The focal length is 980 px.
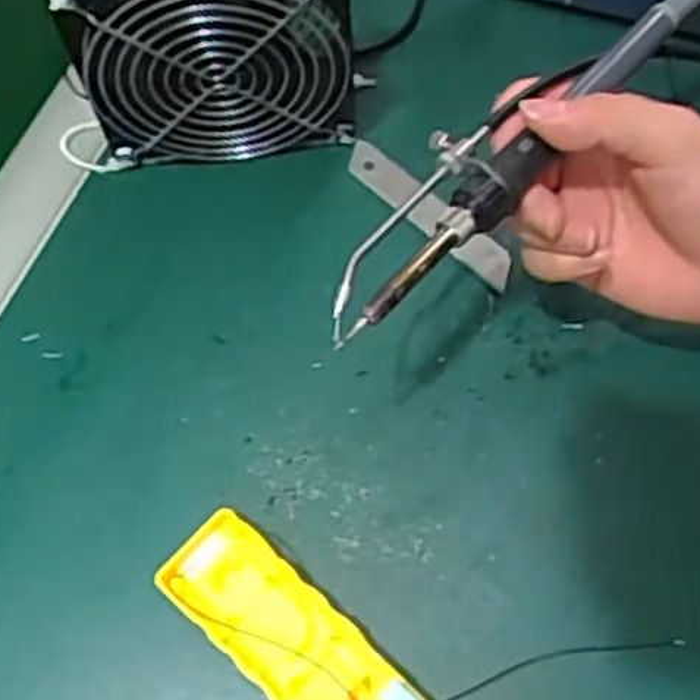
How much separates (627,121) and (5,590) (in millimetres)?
314

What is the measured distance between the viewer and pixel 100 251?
47.1cm

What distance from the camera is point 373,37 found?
501 mm

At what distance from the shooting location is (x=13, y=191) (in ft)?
1.63

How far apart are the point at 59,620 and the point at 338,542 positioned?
0.406 feet

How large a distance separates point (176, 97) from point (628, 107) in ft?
0.66

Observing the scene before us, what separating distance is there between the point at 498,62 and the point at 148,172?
0.18 m

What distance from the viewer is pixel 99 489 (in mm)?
430

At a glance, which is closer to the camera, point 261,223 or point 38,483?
point 38,483

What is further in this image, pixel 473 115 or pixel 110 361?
pixel 473 115

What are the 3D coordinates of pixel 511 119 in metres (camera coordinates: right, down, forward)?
(0.060, -0.086, 0.372)

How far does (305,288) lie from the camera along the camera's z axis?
46.5 centimetres

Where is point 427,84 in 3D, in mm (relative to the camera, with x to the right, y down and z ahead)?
(39, -134, 504)

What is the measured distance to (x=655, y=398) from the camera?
1.394 ft

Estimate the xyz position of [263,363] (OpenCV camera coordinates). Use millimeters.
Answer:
(-40, 6, 448)

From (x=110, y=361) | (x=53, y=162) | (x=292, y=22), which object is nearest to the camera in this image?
(x=292, y=22)

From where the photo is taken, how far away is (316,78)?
442 mm

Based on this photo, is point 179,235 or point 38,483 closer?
point 38,483

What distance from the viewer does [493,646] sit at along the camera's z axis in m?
0.39

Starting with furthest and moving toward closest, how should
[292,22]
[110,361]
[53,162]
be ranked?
[53,162] → [110,361] → [292,22]

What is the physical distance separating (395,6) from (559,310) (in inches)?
7.18

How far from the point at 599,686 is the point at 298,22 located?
0.29 m

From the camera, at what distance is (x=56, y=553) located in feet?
1.38
